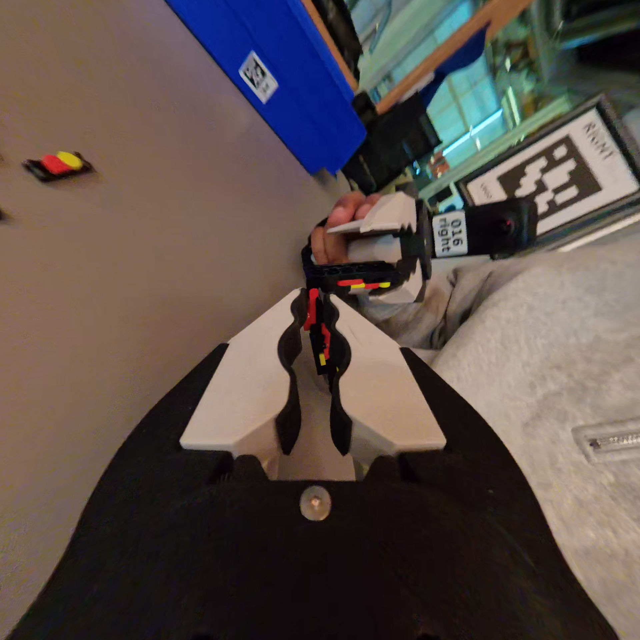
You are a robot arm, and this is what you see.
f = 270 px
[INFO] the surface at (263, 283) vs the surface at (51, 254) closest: the surface at (51, 254)
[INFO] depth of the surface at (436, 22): 4.26 metres
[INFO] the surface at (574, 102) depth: 2.95 metres
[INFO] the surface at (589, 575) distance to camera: 0.16 metres
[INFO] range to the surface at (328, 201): 0.45 metres
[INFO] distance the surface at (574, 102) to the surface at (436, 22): 2.84 metres
